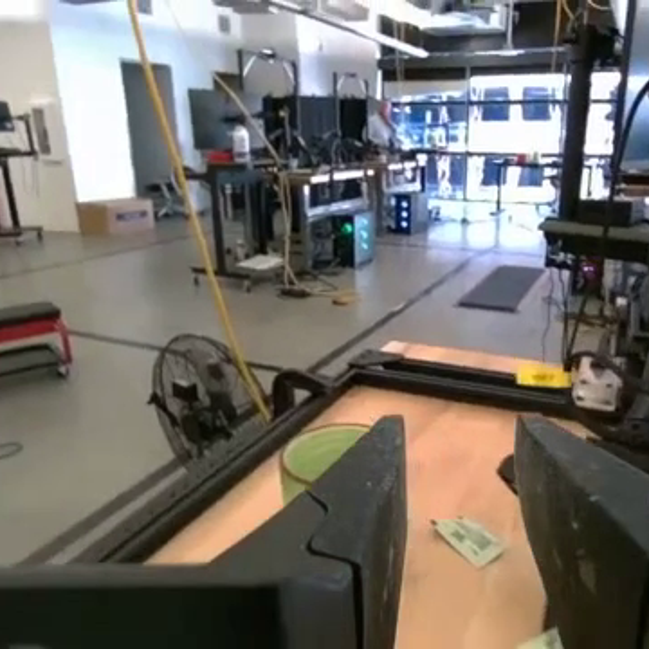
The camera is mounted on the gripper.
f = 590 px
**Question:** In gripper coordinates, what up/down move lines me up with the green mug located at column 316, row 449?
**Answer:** 7.1 inches down

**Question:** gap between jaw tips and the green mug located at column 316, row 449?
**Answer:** 13.7 inches

